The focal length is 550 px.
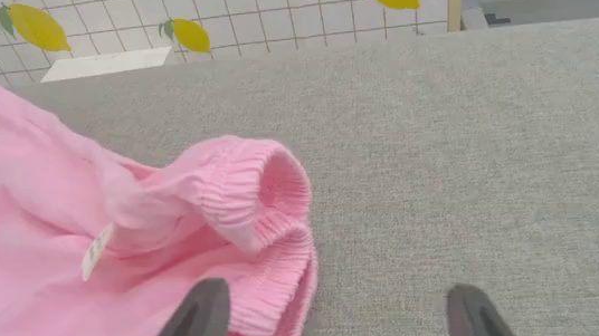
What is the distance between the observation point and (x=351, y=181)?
27.5cm

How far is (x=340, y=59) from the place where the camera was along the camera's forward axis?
37.5 centimetres

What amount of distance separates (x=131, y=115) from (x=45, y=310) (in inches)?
6.90

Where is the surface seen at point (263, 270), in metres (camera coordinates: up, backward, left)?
(-0.038, -0.203, 0.014)

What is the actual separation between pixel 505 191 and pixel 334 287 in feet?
0.307

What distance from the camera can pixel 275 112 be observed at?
13.25 inches

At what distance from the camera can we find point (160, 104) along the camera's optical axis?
1.218ft

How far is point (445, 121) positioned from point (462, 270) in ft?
0.348

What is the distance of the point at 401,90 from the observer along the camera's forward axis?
33.2cm

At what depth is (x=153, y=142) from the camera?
0.331 m

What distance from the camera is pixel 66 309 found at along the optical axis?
0.214 meters

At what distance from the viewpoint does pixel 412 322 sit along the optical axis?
208mm

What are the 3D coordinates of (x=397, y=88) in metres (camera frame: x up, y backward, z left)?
(0.046, -0.335, -0.058)

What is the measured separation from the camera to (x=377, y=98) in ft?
1.084

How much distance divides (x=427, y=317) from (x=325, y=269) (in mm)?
49

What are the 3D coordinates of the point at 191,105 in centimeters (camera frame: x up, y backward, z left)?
(3.9, -36.1, 6.9)

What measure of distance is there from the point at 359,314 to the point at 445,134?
4.79 inches

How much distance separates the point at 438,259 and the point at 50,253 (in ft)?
0.529
